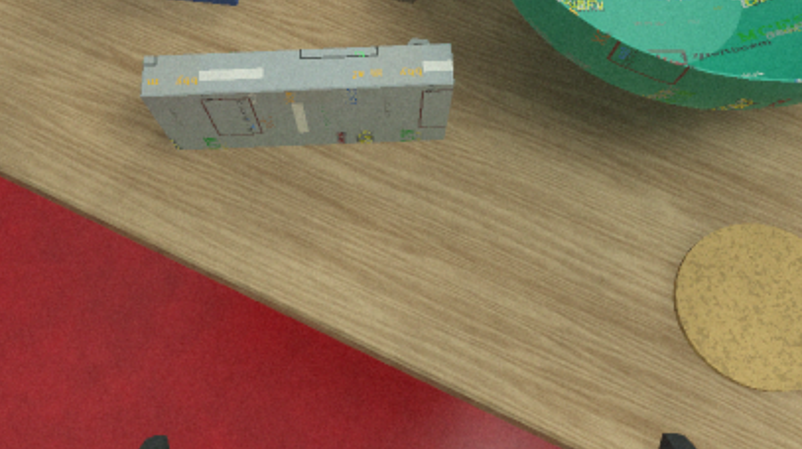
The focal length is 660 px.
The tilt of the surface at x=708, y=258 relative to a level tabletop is 0°.
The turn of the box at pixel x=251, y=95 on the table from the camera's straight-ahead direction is 84°.
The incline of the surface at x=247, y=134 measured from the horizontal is 90°.
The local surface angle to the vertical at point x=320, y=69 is 90°.
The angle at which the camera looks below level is 71°.
